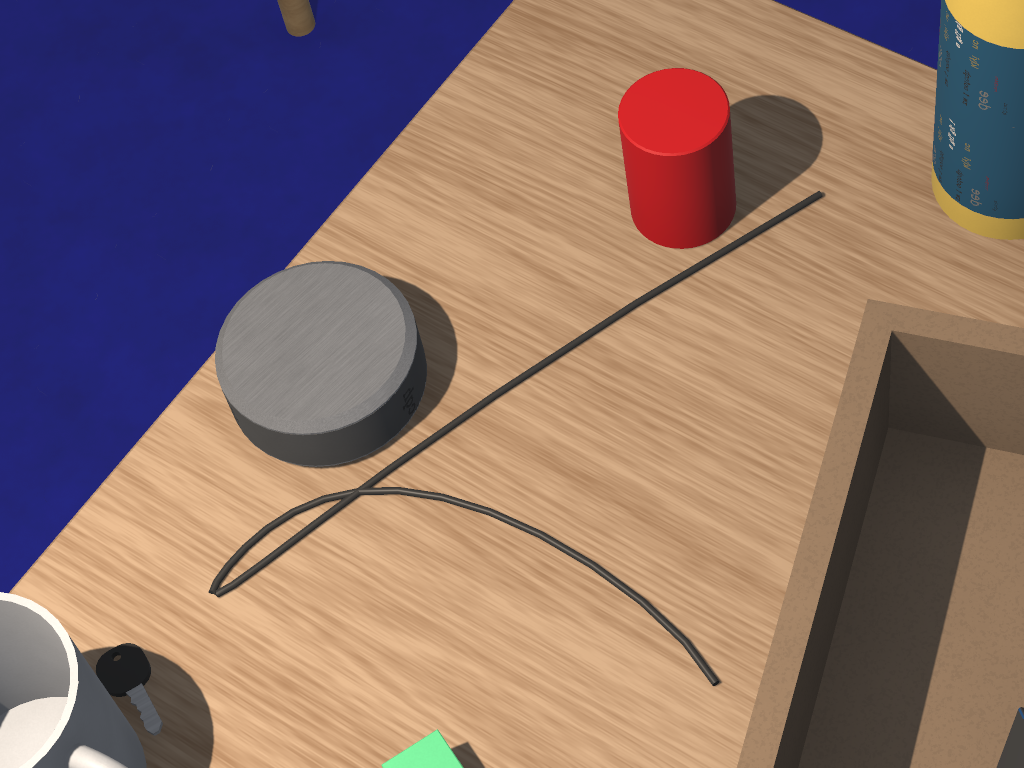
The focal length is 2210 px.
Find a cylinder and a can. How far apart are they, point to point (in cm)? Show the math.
Cylinder: at (678, 157), depth ≈ 89.9 cm
Can: at (321, 363), depth ≈ 90.4 cm
Difference across the image ≈ 16.8 cm
Depth difference = 90.4 - 89.9 = 0.5 cm
Straight-line distance = √(difference across the image² + depth difference²) = √(16.8² + 0.5²) = 16.8 cm
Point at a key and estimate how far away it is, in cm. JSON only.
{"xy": [129, 681], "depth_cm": 87.4}
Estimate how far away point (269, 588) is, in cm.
89.1
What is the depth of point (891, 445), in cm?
88.7
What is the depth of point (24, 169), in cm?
203.4
